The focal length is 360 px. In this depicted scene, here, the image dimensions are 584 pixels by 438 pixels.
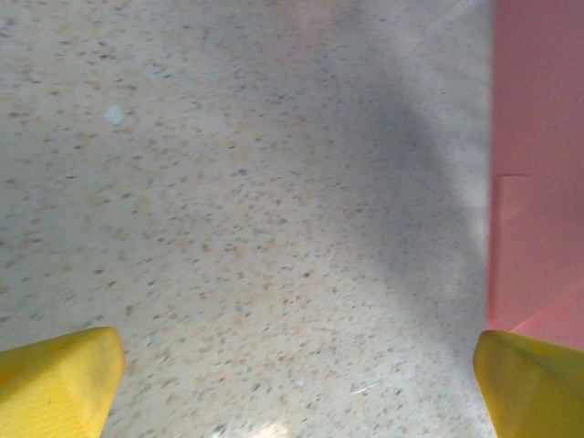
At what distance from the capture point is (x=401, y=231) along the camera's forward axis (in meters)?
0.289

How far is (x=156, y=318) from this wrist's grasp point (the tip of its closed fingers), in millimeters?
98

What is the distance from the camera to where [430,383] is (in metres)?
0.269

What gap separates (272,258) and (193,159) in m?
0.072

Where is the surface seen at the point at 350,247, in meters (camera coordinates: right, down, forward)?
(0.041, 0.021, 0.251)

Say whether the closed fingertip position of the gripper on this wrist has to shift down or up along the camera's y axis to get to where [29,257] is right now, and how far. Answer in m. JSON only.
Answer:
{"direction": "up", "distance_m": 0.018}

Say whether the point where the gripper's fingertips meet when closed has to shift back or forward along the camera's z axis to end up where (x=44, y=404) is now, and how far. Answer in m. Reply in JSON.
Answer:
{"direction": "back", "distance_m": 0.025}

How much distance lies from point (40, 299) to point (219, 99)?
5.47 inches

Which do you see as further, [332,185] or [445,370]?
[445,370]

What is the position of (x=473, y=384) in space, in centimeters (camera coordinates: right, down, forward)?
(15.5, 14.2, 30.1)

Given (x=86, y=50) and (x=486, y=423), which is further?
(x=486, y=423)

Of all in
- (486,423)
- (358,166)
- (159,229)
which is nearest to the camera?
(159,229)

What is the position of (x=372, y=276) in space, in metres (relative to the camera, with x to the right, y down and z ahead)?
(0.059, 0.042, 0.258)

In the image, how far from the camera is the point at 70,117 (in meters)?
0.163

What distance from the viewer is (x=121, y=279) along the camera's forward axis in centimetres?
16.1

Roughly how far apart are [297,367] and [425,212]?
0.185 meters

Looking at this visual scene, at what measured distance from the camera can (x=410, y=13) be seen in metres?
0.383

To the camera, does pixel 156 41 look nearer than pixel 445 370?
Yes

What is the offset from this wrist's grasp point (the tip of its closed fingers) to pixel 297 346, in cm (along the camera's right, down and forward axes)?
(0.2, 4.1, 11.5)

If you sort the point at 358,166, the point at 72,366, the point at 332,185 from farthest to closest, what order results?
1. the point at 358,166
2. the point at 332,185
3. the point at 72,366

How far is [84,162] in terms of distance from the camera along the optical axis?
0.533ft

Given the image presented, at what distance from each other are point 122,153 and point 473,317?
0.316 m

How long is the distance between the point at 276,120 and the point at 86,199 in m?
0.126

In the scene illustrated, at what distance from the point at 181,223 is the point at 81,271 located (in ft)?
0.164

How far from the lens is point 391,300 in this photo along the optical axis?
0.264m

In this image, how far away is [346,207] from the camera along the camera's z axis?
0.257 meters

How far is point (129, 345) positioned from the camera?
157mm
